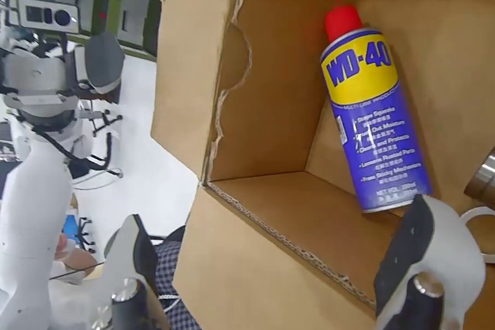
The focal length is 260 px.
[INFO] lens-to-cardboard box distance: 18.2 cm
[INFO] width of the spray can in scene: 6.3 cm
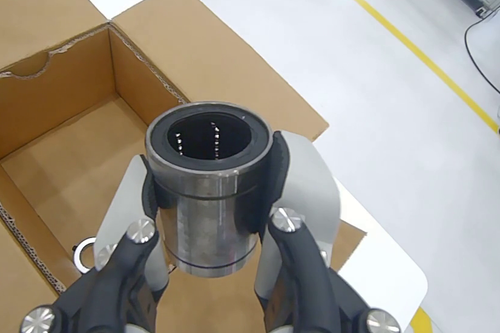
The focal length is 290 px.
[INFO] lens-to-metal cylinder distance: 13.6 cm
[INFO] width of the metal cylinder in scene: 4.1 cm
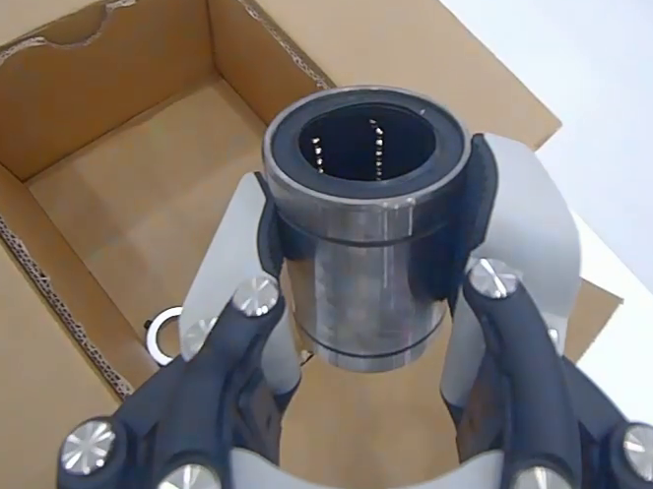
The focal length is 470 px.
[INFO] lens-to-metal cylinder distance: 13.4 cm
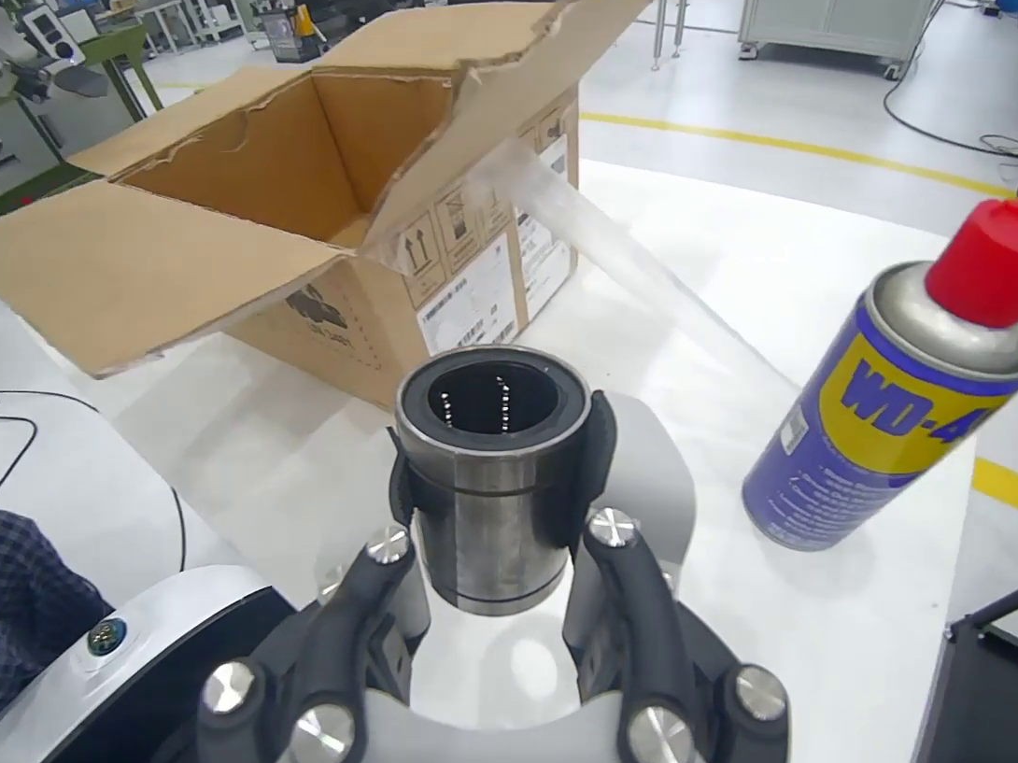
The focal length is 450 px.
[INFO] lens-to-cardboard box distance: 46.6 cm
